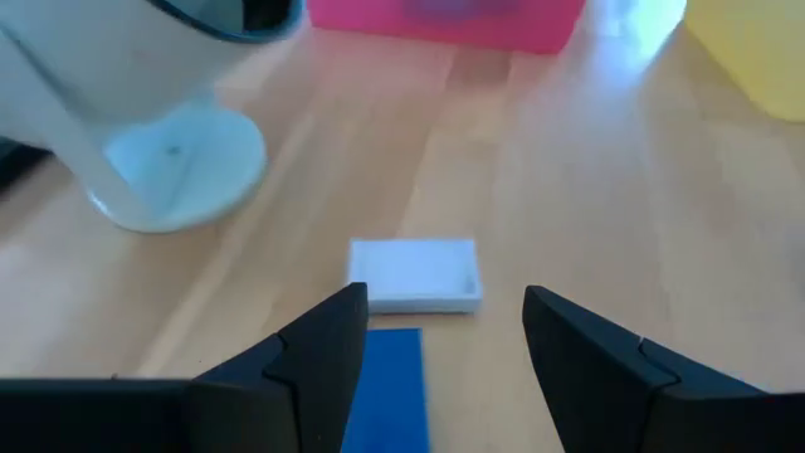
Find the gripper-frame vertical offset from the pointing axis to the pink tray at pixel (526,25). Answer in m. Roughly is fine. It's 0.10 m up.
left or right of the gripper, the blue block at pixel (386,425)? Looks like left.
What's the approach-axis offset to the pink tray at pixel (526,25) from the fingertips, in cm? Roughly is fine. Something like 27 cm.
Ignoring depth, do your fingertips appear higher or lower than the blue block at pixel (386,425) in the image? In the image, the fingertips appear higher than the blue block at pixel (386,425).
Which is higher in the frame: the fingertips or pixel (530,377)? The fingertips are higher in the frame.
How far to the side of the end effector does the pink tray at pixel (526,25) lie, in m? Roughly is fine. Should be 0.09 m to the right.
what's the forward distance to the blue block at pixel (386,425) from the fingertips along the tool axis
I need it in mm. Approx. 19 mm.
